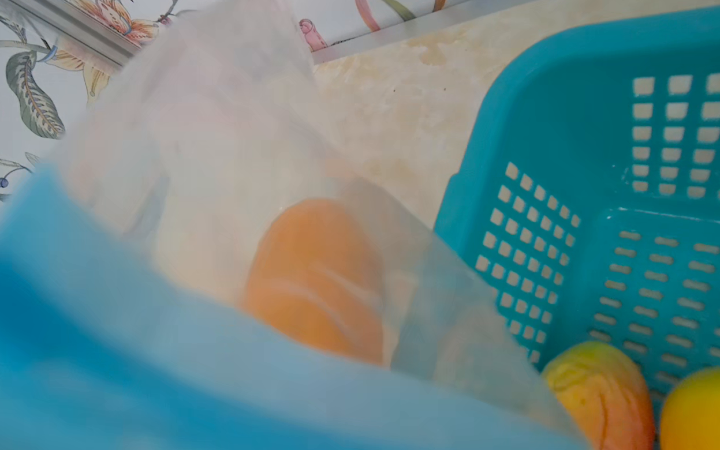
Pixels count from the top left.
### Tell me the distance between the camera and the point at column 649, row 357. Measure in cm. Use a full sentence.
The point at column 649, row 357 is at a depth of 20.9cm.

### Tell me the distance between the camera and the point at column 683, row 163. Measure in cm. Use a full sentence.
The point at column 683, row 163 is at a depth of 19.3cm.

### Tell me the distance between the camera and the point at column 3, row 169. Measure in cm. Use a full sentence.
The point at column 3, row 169 is at a depth of 44.8cm.

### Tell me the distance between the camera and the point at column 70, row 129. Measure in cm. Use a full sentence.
The point at column 70, row 129 is at a depth of 50.5cm.

